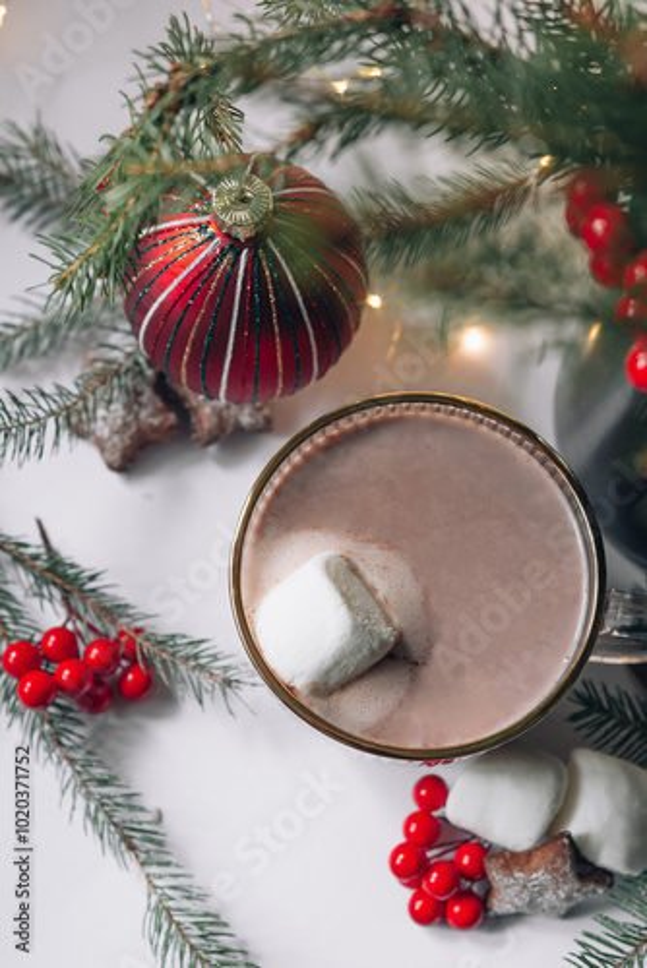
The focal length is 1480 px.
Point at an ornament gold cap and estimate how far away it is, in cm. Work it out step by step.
Location: (243, 206)
Edge pixels: (239, 241), (246, 175)
Apparent size = sqrt((246 - 239)^2 + (241 - 175)^2) = 66 px
Physical size ≈ 1.5 cm
Depth = focal length * physical size / apparent size = 1480 * 1.5 / 66 = 33.6 cm
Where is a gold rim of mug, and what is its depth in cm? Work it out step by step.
Location: (423, 752)
Edge pixels: (233, 550), (601, 616)
Apparent size = sqrt((601 - 233)^2 + (616 - 550)^2) = 374 px
Physical size ≈ 8.9 cm
Depth = focal length * physical size / apparent size = 1480 * 8.9 / 374 = 35.2 cm
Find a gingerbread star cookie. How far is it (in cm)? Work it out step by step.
Location: (543, 877)
Edge pixels: (492, 883), (609, 872)
Apparent size = sqrt((609 - 492)^2 + (883 - 872)^2) = 118 px
Physical size ≈ 3.0 cm
Depth = focal length * physical size / apparent size = 1480 * 3.0 / 118 = 37.6 cm
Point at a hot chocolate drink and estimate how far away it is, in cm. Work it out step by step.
Location: (436, 568)
Edge pixels: (347, 417), (525, 723)
Apparent size = sqrt((525 - 347)^2 + (723 - 417)^2) = 354 px
Physical size ≈ 8.5 cm
Depth = focal length * physical size / apparent size = 1480 * 8.5 / 354 = 35.5 cm
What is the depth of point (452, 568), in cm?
35.1
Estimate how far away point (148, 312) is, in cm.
35.9
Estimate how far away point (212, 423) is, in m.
0.41
